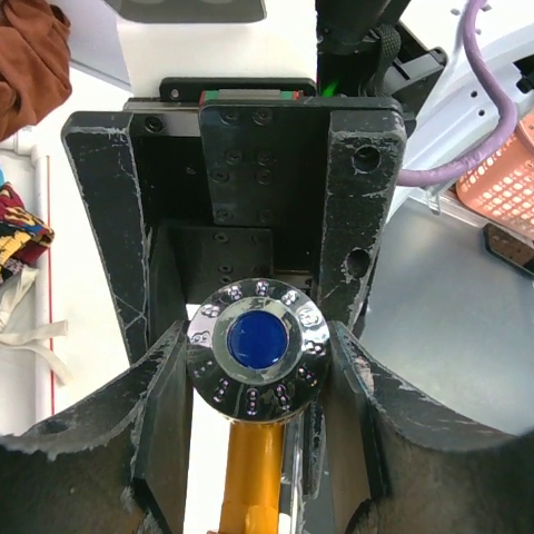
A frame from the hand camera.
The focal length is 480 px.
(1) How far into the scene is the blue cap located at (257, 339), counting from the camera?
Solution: 120 mm
